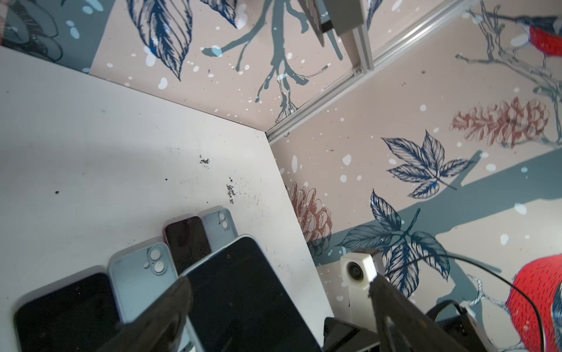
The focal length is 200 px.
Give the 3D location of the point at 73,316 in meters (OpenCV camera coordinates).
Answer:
(-0.216, 0.142, 0.206)

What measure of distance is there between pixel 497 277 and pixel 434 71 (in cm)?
52.4

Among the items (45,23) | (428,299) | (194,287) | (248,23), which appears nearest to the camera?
(194,287)

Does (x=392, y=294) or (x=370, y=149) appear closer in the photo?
(x=392, y=294)

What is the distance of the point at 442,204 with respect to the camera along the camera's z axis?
54.1 centimetres

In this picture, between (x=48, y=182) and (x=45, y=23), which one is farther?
(x=45, y=23)

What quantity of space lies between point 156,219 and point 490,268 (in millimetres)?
761

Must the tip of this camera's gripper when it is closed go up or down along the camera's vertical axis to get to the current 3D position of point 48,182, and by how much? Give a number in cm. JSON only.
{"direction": "up", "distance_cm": 3.8}

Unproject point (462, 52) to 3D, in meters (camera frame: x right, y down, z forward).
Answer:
(0.491, -0.299, 0.531)

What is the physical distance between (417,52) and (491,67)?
175 millimetres

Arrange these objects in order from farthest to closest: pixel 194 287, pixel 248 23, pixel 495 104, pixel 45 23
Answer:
1. pixel 495 104
2. pixel 248 23
3. pixel 45 23
4. pixel 194 287

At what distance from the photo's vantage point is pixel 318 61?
1.851 ft

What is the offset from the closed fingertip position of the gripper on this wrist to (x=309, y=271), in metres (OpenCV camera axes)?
(0.094, 0.245, 0.532)

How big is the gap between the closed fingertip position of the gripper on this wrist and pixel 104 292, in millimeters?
260

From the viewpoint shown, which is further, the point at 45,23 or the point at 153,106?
the point at 153,106

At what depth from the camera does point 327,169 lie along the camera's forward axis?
71.5cm

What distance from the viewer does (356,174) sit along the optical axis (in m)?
0.660

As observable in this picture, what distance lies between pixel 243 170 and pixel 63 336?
1.366 ft

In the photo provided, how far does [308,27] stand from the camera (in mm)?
454

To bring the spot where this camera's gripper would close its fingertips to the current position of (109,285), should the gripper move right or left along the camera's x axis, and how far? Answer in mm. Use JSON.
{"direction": "left", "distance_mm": 204}

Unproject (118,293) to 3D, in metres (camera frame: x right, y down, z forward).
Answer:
(-0.201, 0.141, 0.245)

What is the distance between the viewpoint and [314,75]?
61.3 cm

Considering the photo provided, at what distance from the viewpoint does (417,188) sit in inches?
22.45

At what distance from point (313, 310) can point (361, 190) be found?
36.8cm

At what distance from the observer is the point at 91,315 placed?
0.217m

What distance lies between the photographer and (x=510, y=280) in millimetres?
475

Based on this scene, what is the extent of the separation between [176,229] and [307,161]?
526 mm
